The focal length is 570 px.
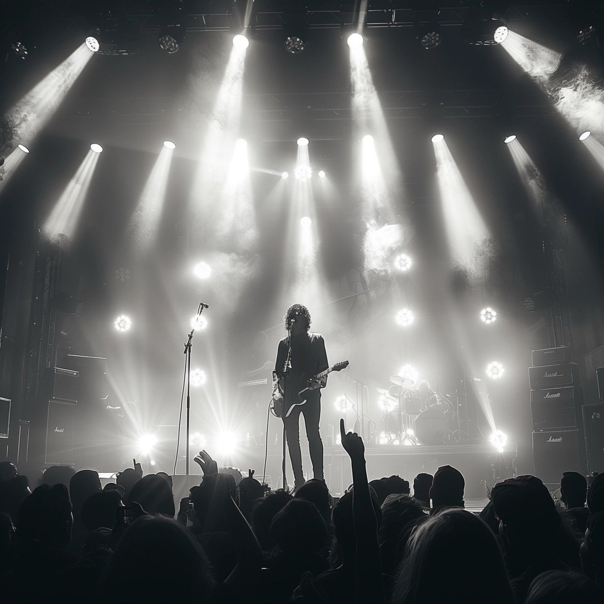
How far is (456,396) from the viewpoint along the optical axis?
12852 mm

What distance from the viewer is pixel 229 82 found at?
990cm

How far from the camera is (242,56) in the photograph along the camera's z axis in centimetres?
937

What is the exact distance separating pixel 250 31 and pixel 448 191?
638cm

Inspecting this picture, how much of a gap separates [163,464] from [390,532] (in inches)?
404

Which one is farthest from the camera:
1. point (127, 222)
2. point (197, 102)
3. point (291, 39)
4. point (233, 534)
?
point (127, 222)

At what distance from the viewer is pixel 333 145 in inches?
463

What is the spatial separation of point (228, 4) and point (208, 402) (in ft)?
32.1

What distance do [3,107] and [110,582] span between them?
31.2ft

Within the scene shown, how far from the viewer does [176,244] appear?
14.3 metres

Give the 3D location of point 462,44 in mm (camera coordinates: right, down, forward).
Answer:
(2534, -4080, 8984)

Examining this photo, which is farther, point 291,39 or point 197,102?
point 197,102

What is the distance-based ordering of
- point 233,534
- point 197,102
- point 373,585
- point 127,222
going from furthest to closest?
1. point 127,222
2. point 197,102
3. point 233,534
4. point 373,585

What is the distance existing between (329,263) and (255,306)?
7.69 ft

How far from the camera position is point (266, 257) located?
1512 cm

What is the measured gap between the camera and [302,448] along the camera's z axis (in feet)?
39.4

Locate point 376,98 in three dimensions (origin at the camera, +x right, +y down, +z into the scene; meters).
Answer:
(1.35, -3.68, 10.26)

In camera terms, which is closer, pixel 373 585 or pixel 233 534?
pixel 373 585

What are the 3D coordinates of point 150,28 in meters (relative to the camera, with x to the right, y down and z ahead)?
(-2.27, -4.11, 8.53)

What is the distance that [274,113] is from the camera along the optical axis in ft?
35.6

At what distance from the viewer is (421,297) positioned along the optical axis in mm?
15562

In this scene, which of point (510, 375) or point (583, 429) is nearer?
point (583, 429)

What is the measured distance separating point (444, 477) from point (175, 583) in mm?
2091
